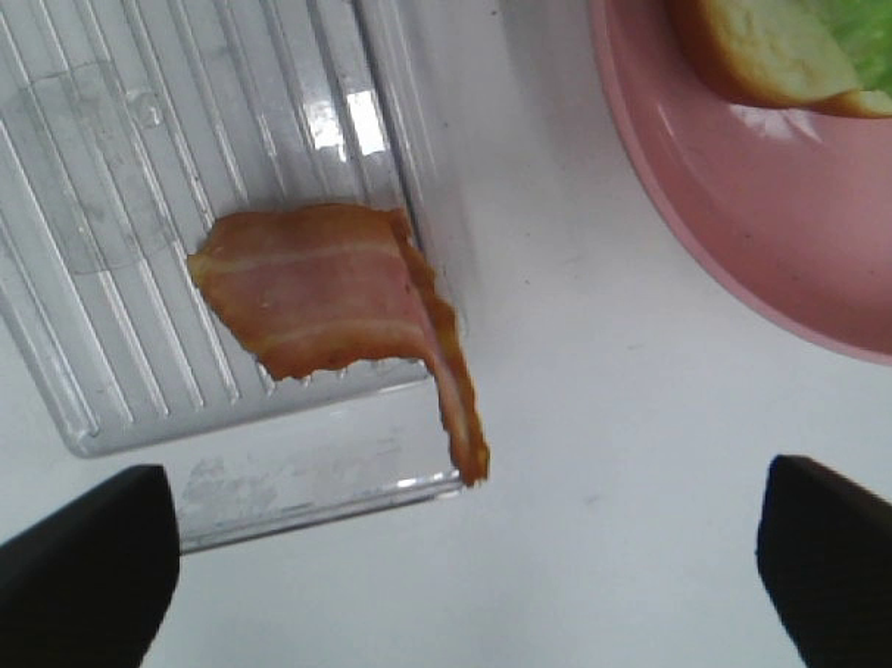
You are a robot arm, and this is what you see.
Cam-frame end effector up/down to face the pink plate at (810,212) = up
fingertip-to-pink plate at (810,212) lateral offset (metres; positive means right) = 0.096
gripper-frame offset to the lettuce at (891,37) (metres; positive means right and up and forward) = 0.095, 0.074, 0.071
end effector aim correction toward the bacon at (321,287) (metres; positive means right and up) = -0.039, 0.010
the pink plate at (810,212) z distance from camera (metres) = 0.202
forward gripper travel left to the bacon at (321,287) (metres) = 0.091
